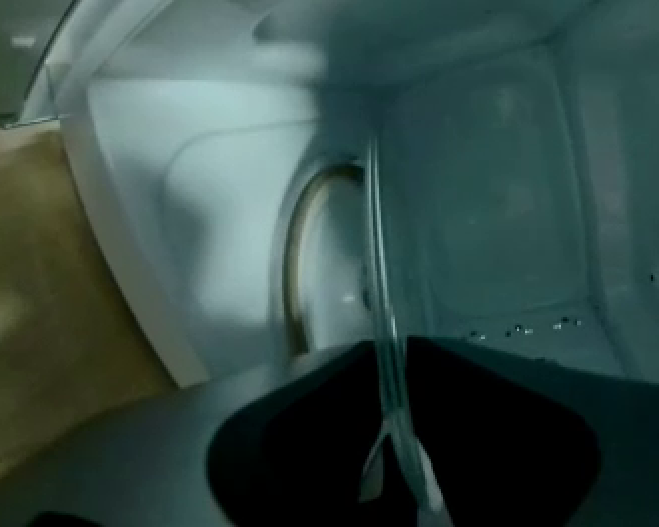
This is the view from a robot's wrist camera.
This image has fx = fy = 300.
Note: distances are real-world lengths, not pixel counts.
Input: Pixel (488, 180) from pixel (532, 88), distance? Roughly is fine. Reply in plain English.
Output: About 10 centimetres.
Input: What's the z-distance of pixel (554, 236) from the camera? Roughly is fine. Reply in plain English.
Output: About 24 centimetres from the camera.
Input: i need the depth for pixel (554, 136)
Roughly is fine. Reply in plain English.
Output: Maybe 21 centimetres.
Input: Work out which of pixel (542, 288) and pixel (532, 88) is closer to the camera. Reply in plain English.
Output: Pixel (532, 88).
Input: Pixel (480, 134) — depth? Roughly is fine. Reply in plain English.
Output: It's roughly 24 centimetres from the lens.
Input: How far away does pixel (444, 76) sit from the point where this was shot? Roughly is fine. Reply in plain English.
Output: Depth: 22 centimetres.
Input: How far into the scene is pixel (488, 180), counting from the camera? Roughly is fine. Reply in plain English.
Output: Approximately 25 centimetres.
